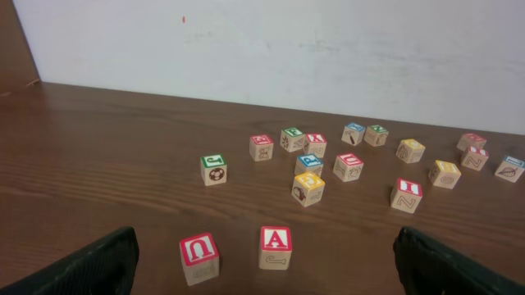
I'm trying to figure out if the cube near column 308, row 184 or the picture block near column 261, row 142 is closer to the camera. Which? The cube, I think.
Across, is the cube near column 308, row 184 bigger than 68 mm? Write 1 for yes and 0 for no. 0
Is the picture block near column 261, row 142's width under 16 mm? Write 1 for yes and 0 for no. 0
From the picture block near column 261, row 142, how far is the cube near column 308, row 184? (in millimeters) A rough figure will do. Close to 112 mm.
